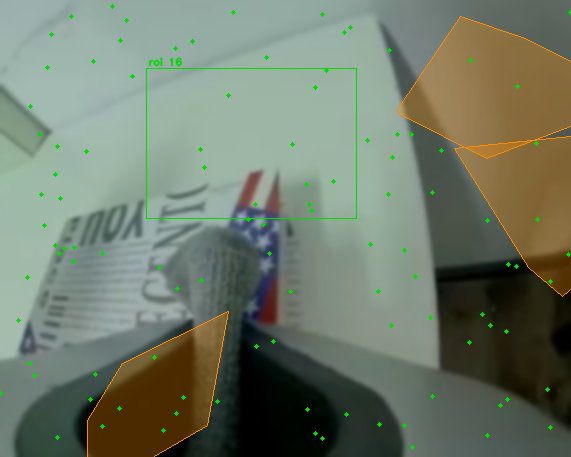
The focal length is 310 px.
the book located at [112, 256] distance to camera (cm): 15.8
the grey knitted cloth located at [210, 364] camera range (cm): 9.3
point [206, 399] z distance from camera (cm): 9.0
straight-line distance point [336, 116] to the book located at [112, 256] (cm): 16.5
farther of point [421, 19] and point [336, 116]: point [421, 19]
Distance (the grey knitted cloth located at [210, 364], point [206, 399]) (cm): 1.1
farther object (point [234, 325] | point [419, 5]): point [419, 5]
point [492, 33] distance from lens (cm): 24.8
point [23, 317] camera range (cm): 21.8
